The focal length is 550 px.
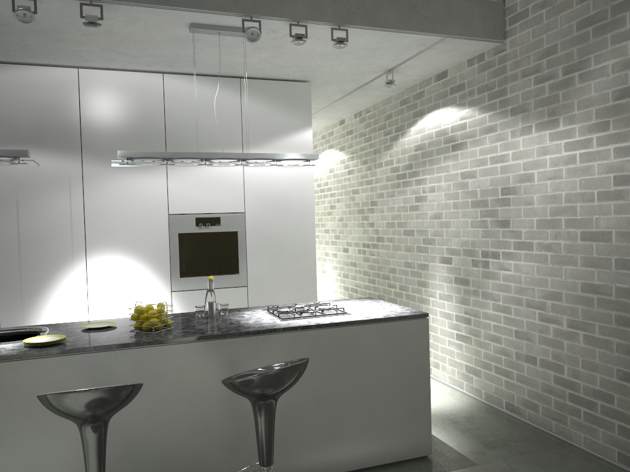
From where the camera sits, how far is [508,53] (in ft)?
14.1

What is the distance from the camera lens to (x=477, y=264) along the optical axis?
4765 millimetres

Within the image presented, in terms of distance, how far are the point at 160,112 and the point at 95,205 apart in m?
1.00

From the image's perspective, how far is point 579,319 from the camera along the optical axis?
12.2 feet

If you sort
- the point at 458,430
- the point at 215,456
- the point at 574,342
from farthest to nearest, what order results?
the point at 458,430 → the point at 574,342 → the point at 215,456

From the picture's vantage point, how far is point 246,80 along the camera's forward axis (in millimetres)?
5136

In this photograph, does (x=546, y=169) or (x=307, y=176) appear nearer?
(x=546, y=169)

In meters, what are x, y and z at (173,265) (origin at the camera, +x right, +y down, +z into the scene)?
(-1.28, 0.27, 4.93)

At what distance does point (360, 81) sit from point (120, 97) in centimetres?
228

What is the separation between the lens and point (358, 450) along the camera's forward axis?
3.49 m

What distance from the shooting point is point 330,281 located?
318 inches

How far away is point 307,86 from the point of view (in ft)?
17.5

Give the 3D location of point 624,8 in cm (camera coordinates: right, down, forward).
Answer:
(188, -138, 331)

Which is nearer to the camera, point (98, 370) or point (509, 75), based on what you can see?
point (98, 370)

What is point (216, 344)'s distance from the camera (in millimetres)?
3173

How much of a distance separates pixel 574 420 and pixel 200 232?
11.1ft

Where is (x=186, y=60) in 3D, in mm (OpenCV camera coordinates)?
(-1076, -1473, 4576)

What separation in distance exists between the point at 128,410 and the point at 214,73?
3158 millimetres

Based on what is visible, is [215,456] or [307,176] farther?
[307,176]

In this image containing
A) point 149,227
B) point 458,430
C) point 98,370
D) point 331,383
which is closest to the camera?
point 98,370

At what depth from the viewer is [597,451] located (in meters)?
3.63

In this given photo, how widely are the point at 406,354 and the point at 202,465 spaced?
1438mm

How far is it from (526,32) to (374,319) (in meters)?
2.46
